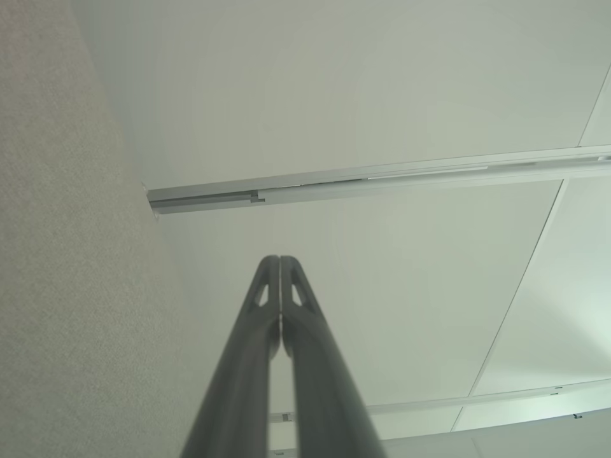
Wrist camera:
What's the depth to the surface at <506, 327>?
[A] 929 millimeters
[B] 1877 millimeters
A
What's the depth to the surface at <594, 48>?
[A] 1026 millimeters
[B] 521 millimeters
B
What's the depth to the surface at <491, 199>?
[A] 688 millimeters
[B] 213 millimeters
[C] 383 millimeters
A
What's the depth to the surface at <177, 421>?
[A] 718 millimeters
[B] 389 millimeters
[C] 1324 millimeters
B
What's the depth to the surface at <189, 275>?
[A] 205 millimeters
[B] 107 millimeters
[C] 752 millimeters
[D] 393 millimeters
C
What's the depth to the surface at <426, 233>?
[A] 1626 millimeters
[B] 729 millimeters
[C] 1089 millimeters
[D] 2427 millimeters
B
